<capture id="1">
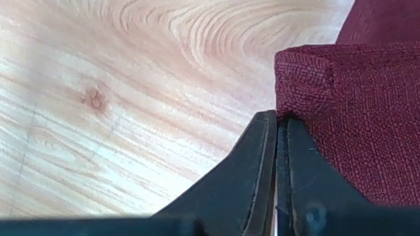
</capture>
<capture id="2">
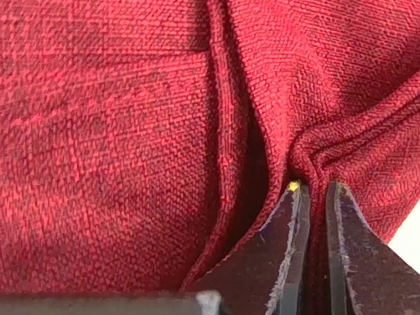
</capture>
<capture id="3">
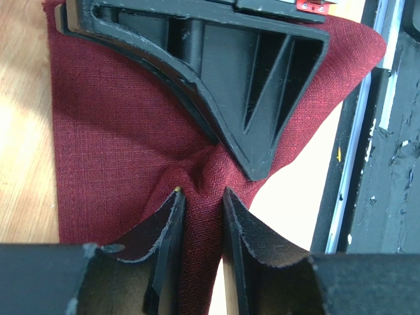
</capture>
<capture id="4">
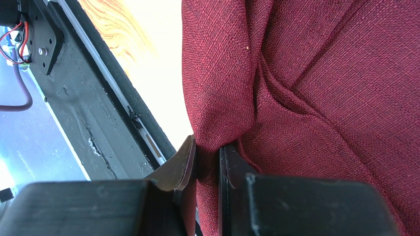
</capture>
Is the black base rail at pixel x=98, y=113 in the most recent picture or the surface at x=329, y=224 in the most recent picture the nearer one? The surface at x=329, y=224 in the most recent picture.
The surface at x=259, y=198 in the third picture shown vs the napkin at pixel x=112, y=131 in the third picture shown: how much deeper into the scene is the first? About 4.5 cm.
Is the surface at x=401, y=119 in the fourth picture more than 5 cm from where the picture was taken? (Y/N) Y.
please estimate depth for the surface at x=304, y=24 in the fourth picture About 10.9 cm.
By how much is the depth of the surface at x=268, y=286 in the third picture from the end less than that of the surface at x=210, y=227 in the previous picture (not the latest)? 5.7 cm.
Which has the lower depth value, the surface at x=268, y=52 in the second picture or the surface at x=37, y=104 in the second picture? The surface at x=37, y=104 in the second picture.
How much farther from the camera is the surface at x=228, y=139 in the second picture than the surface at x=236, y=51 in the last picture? 2.6 cm.
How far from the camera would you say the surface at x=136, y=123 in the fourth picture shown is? About 23.4 cm.
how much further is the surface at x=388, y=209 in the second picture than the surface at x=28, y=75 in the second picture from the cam About 4.1 cm.
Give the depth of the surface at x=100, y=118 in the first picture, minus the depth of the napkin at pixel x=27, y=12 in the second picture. 17.9 cm.
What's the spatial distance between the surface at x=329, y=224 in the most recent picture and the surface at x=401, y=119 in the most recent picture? About 10.1 cm.
